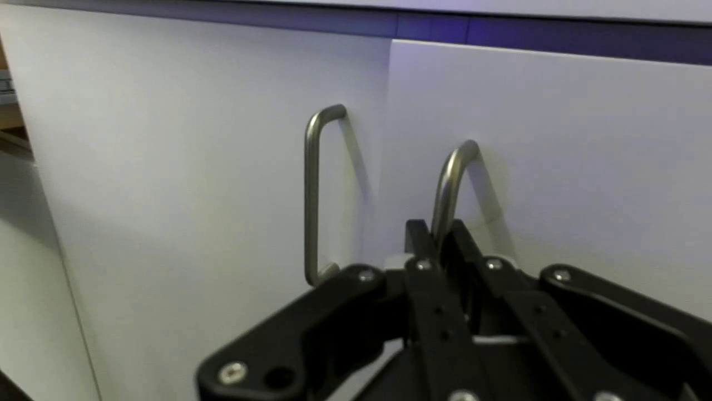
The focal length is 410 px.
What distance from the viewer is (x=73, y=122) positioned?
0.391 m

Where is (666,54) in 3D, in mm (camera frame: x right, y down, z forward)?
(108, -52, 143)

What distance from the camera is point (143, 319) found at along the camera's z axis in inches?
18.53

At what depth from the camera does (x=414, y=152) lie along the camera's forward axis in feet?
0.663

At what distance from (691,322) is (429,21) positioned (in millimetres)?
148

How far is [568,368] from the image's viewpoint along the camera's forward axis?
0.076 m

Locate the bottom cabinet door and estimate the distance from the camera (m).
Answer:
[600, 167], 0.166 m

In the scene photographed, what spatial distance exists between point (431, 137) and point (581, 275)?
9.7 centimetres

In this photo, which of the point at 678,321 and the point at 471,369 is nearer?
the point at 471,369

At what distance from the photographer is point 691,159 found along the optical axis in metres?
0.151

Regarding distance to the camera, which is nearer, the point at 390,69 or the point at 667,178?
the point at 667,178

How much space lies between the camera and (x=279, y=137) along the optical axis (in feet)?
0.870

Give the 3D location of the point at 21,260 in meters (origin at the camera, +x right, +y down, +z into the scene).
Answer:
(-0.499, 0.086, 0.604)

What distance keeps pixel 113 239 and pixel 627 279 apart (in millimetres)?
462

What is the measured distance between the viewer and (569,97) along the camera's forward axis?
0.162 m

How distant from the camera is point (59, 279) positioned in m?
0.556

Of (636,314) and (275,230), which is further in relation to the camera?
(275,230)

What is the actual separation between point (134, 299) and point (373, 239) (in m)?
0.346
